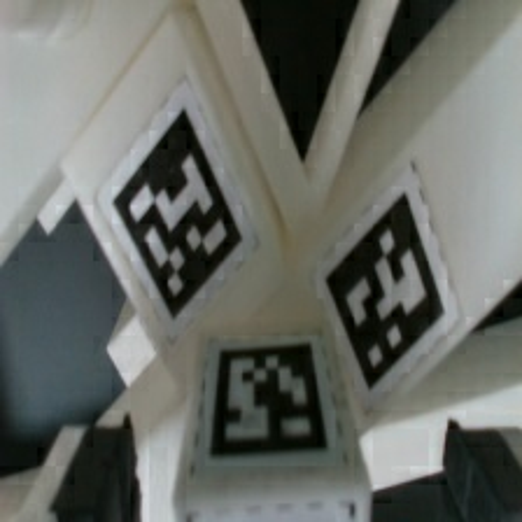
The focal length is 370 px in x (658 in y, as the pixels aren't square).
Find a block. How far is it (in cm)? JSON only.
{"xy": [269, 436], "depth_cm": 6.7}
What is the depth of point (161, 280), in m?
0.086
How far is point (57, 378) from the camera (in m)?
0.206
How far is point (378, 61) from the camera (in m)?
0.169
